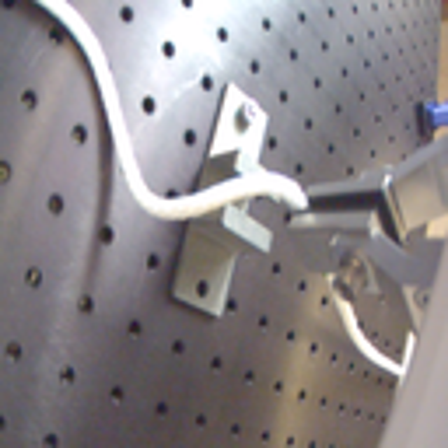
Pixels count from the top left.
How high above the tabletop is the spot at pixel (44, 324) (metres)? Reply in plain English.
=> Its height is 0.000 m.
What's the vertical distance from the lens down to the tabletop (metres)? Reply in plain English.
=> The camera is at 0.157 m.
